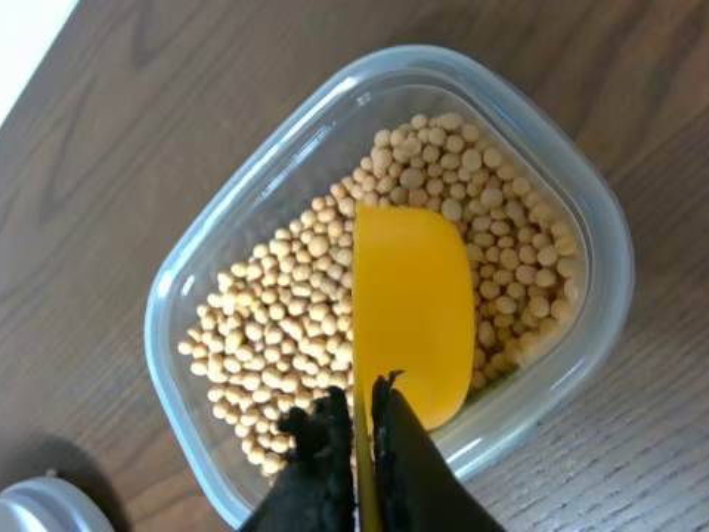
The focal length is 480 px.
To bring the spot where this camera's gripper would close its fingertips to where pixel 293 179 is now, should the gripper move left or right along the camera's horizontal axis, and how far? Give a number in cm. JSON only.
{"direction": "left", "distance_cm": 2.0}

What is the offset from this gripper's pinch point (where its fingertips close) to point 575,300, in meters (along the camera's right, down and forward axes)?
(0.063, -0.025, 0.039)

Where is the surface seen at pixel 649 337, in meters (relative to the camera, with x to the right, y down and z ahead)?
(0.106, 0.026, 0.174)

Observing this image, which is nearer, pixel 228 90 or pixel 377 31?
pixel 377 31

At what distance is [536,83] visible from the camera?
0.197m

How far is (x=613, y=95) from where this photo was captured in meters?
0.185

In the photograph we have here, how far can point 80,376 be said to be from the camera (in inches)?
12.43

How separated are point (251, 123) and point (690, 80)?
0.201 m

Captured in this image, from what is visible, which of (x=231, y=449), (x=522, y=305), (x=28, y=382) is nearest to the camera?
(x=522, y=305)

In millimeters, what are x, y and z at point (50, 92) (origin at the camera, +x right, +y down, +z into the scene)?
(-232, -133, 358)

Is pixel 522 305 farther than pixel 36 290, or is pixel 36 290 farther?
pixel 36 290

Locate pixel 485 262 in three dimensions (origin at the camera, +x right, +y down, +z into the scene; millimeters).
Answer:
(42, -1, 157)

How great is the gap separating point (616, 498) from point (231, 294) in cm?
16.1

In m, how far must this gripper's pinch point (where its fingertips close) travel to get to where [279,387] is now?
0.089

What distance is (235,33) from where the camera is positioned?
0.907ft

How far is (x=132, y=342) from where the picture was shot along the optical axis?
295mm

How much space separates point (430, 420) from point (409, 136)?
9.7 centimetres

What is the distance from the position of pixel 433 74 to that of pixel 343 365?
10.2 centimetres

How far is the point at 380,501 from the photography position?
6.3 cm

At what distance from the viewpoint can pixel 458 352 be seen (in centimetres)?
12.7

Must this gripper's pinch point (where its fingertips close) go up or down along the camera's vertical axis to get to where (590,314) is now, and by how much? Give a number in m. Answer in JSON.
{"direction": "up", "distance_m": 0.023}

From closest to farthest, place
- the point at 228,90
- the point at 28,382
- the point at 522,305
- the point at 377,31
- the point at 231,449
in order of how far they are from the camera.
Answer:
the point at 522,305, the point at 231,449, the point at 377,31, the point at 228,90, the point at 28,382

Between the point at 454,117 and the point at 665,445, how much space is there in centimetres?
13.6

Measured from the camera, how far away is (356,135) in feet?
0.557

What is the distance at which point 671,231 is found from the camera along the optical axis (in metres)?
0.173

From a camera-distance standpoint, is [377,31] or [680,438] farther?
[377,31]

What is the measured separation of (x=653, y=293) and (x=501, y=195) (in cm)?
7.2
